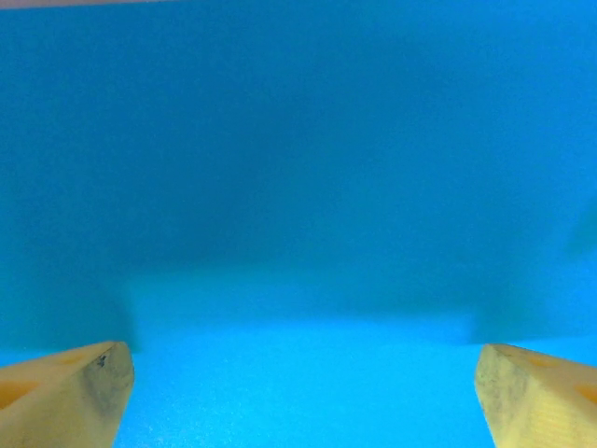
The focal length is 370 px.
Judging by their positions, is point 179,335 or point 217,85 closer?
point 217,85

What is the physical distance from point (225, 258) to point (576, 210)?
87 mm

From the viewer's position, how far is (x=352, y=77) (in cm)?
7.8

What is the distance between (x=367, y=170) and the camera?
0.277 feet

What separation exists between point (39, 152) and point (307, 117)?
6.1cm

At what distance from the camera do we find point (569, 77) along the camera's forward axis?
7.8cm

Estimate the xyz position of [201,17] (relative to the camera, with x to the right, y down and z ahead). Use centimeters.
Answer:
(-2.0, -4.2, 7.3)

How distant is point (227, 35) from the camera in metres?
0.075

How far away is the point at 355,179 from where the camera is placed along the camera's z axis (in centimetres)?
8.5

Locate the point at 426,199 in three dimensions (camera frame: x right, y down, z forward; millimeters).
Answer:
(30, -6, 87)

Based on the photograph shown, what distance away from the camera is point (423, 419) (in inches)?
4.36

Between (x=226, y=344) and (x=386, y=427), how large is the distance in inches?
2.23

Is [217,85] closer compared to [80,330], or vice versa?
[217,85]

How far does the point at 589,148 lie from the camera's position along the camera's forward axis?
8.3 cm

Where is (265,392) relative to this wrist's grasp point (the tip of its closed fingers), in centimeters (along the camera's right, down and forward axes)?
(-1.1, 1.9, 1.1)

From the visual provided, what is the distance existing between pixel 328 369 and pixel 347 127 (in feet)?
0.218

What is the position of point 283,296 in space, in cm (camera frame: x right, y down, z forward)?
(-0.4, 1.9, 9.6)

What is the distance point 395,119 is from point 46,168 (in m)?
0.080

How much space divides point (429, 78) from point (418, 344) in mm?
69

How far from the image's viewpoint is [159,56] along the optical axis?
76 millimetres

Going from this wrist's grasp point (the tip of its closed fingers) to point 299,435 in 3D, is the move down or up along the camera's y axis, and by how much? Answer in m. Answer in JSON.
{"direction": "down", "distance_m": 0.036}

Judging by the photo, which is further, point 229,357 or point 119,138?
point 229,357

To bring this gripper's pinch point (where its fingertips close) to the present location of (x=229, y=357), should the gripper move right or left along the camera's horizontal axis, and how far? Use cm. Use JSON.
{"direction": "left", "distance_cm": 2.1}

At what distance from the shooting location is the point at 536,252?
0.092m

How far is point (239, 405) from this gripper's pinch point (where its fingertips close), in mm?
33
